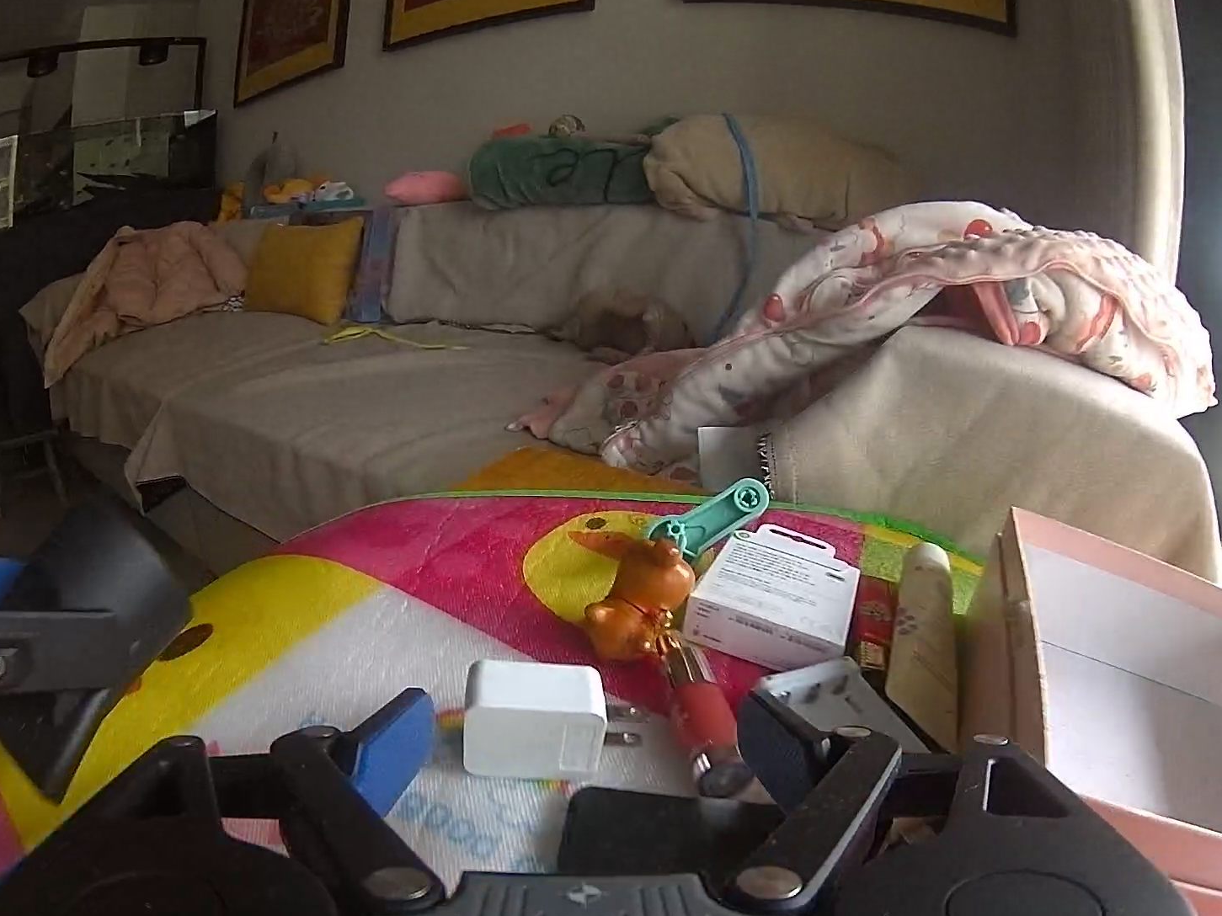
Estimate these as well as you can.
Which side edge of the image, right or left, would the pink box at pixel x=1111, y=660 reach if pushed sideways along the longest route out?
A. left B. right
A. left
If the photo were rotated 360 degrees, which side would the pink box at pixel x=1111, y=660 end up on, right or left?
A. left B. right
B. right
